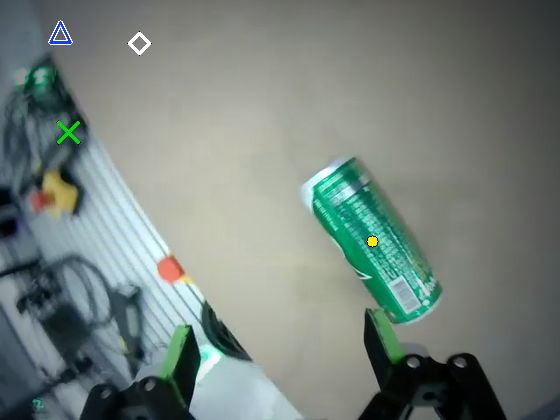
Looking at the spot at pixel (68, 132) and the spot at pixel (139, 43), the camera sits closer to the spot at pixel (139, 43).
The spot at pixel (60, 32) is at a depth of 32.4 cm.
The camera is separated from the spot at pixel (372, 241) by 21.8 cm.
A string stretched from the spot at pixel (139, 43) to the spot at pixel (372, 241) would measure 31.6 cm.
